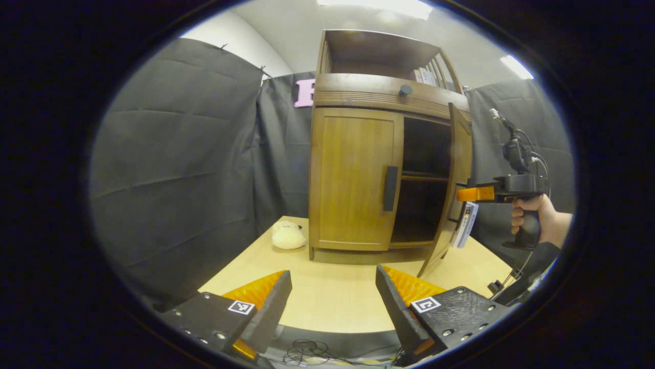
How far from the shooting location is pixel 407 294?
76 millimetres

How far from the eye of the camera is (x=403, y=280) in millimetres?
95

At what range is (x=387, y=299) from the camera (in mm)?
86

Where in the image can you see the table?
[327, 302]

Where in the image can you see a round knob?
(405,90)

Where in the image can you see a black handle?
(390,188)

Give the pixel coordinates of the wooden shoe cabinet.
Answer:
(358, 154)

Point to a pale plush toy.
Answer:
(288, 237)
